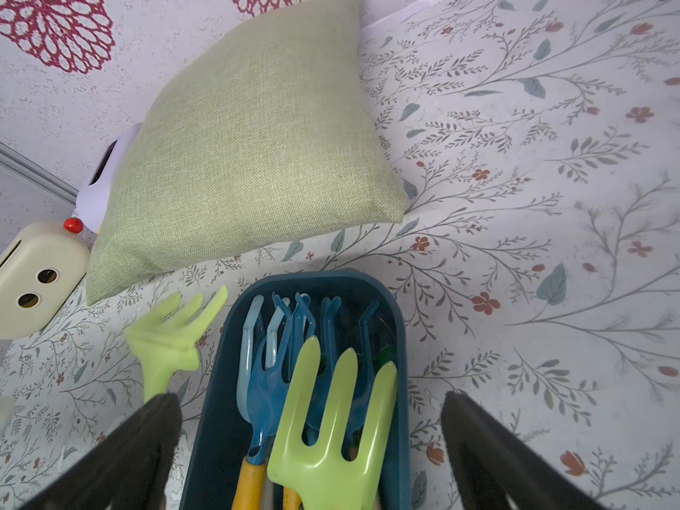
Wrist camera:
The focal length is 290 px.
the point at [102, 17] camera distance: 44.0 centimetres
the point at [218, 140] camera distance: 28.4 centimetres
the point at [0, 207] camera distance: 58.3 centimetres
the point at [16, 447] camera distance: 38.6 centimetres
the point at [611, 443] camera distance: 19.9 centimetres
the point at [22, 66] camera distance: 47.0 centimetres
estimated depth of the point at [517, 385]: 22.6 centimetres
